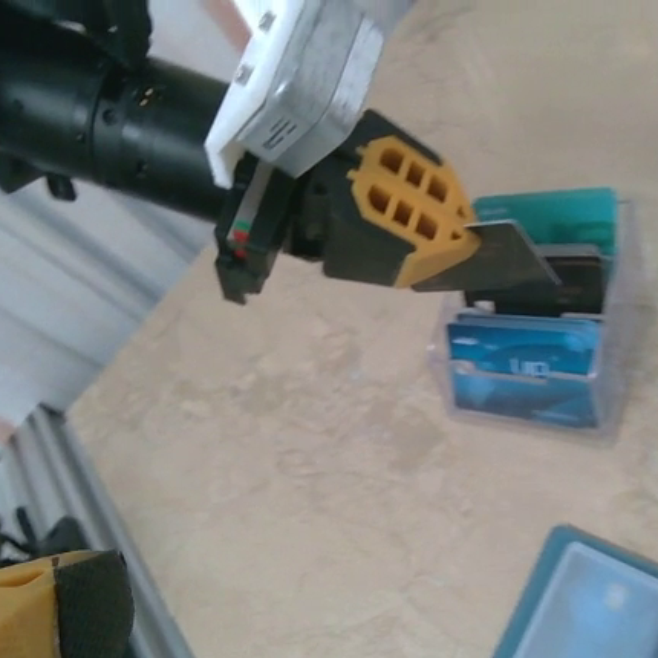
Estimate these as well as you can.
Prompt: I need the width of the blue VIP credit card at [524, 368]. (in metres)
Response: About 0.059 m

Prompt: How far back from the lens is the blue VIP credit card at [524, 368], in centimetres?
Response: About 33.3 cm

